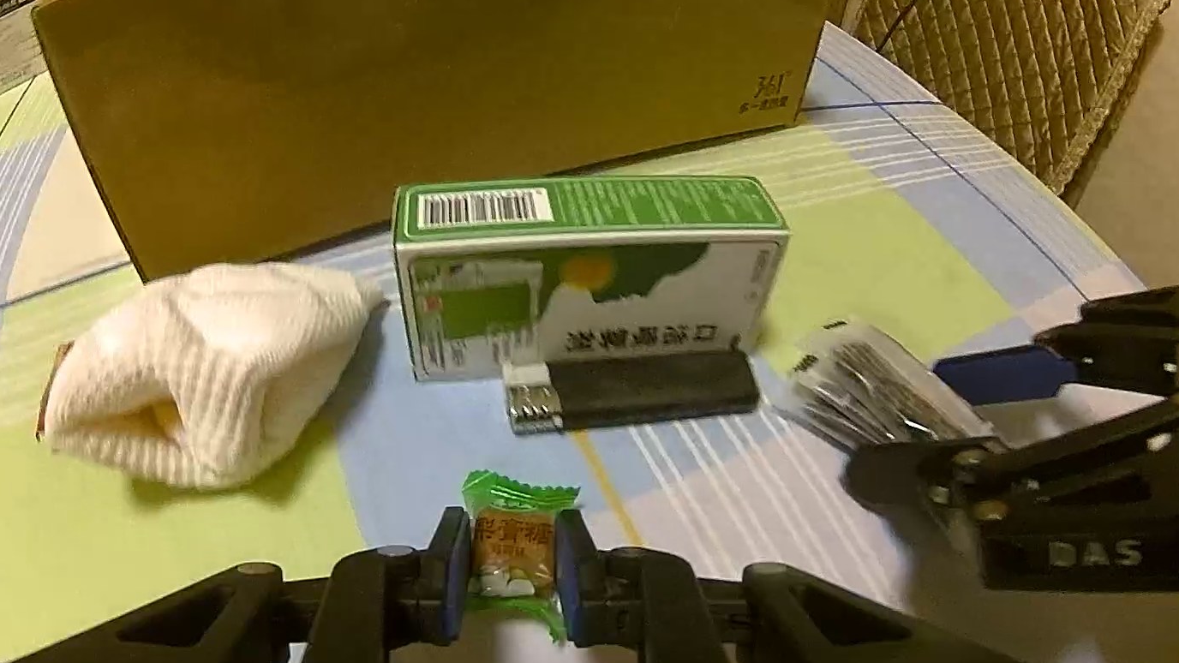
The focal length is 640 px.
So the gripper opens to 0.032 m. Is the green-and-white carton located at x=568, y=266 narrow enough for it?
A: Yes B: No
B
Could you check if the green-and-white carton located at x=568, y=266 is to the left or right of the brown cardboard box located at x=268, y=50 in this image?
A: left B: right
B
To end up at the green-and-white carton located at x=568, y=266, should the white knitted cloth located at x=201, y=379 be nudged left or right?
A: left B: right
B
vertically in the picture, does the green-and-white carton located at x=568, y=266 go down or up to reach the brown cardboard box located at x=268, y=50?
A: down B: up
B
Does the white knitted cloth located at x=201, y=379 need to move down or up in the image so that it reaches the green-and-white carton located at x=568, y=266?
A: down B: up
B
